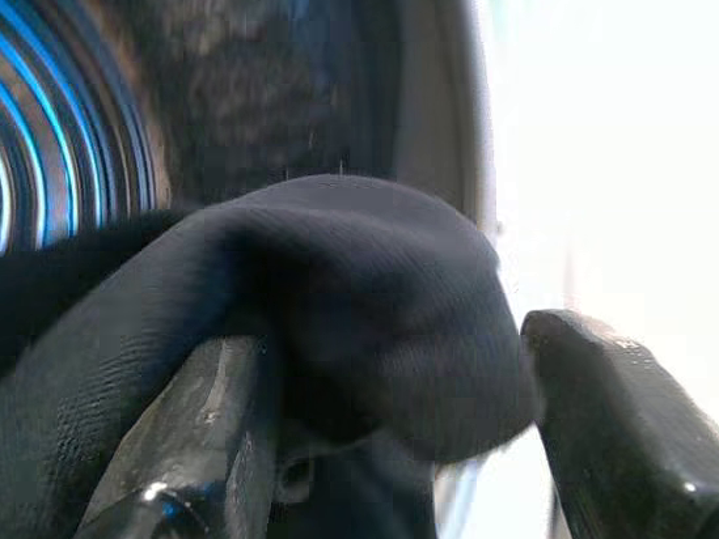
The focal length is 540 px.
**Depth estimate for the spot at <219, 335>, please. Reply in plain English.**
In this image, the depth of the spot at <219, 335> is roughly 3.1 inches.

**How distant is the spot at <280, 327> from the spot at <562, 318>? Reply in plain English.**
Measured point to point, the spot at <562, 318> and the spot at <280, 327> are 1.7 inches apart.

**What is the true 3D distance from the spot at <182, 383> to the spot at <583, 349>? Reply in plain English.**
The vector from the spot at <182, 383> to the spot at <583, 349> has a length of 2.2 inches.

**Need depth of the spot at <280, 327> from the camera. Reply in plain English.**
The z-distance from the camera to the spot at <280, 327> is 3.3 inches.

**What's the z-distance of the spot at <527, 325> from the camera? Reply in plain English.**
The image puts the spot at <527, 325> at a depth of 3.4 inches.

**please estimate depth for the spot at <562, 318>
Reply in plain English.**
The distance between the camera and the spot at <562, 318> comes out to 3.2 inches.

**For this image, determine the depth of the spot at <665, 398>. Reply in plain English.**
The camera sees the spot at <665, 398> at a depth of 2.6 inches.

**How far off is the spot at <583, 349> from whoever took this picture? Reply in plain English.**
From the look of it, the spot at <583, 349> is 2.9 inches from the camera.

